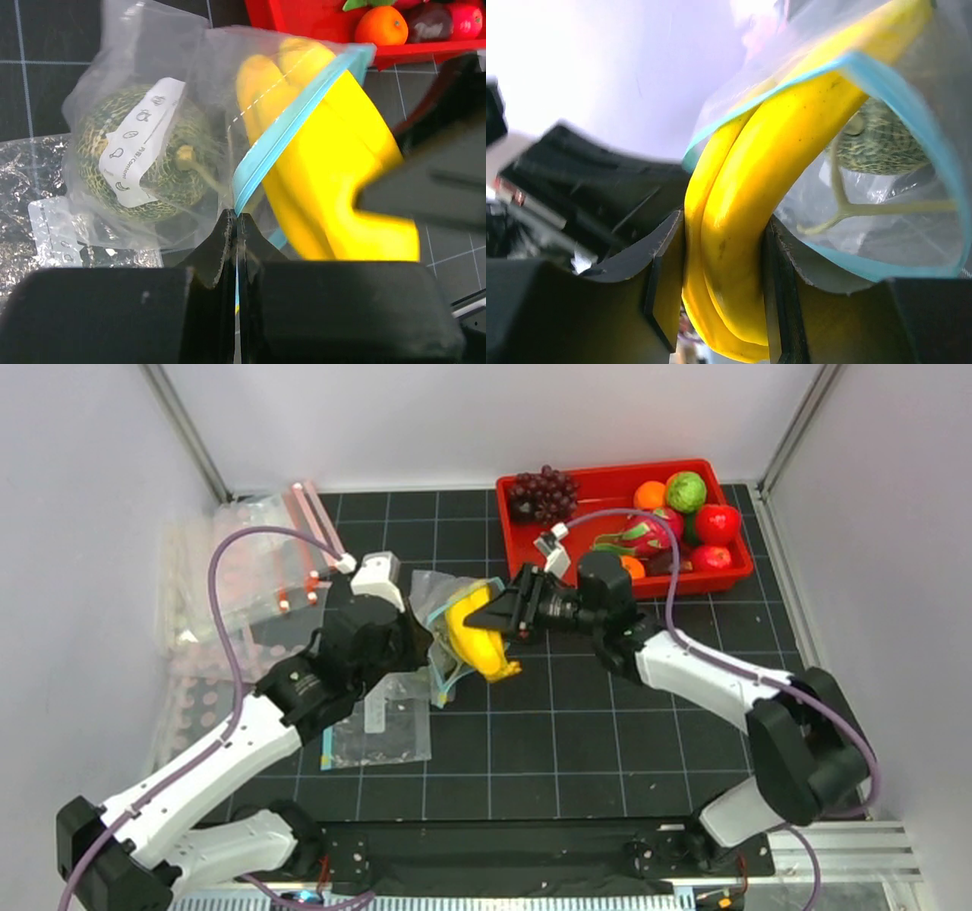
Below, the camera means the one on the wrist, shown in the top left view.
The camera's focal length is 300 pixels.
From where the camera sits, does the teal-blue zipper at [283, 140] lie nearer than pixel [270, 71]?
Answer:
yes
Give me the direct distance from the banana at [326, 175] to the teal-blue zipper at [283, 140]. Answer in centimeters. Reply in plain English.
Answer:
distance from the banana at [326, 175] to the teal-blue zipper at [283, 140] is roughly 2.7 cm
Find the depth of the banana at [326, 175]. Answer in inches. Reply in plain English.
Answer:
In camera coordinates, the banana at [326, 175] has a depth of 5.5 in.
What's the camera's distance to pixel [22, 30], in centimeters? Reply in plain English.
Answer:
Pixel [22, 30] has a depth from the camera of 30.0 cm.
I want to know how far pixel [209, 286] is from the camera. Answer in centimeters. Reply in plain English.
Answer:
Pixel [209, 286] has a depth from the camera of 4.2 cm.
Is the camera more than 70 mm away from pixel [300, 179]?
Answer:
yes
